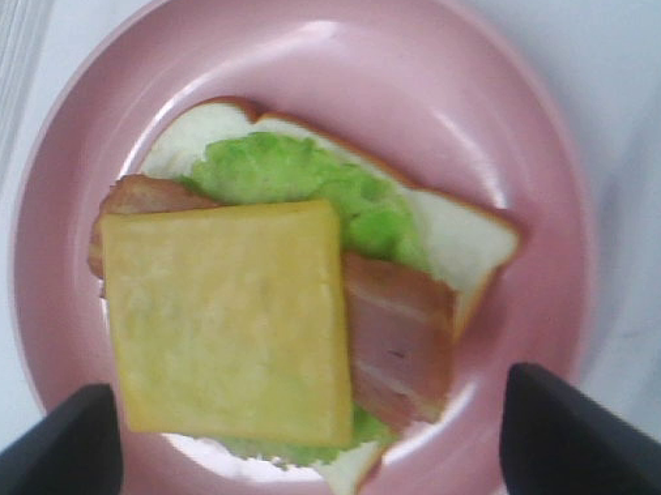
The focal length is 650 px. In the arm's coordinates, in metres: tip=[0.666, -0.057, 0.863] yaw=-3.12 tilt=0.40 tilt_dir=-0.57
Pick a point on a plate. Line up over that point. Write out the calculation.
Plate: at (359, 50)
Going straight down, the gripper lands at: (384, 313)
Error right in the image ≈ -0.017 m
Error up in the image ≈ 0.085 m
Image right, in the arm's axes = (cos(yaw), sin(yaw)) = (cos(-3.12), sin(-3.12)) = (-1.000, -0.022)
Image up, in the arm's axes = (-sin(yaw), cos(yaw)) = (0.022, -1.000)
Move = error right × image right + error up × image up = -0.017 × (-1.000, -0.022) + 0.085 × (0.022, -1.000) = (0.019, -0.085) m
Goal = tip + move = (0.666, -0.057) + (0.019, -0.085) = (0.685, -0.142) m
Distance to move = √(0.019² + (-0.085)²) = 0.087 m
Lined up before moving (within 0.02 m)? 0.087 ≥ 0.02, so no
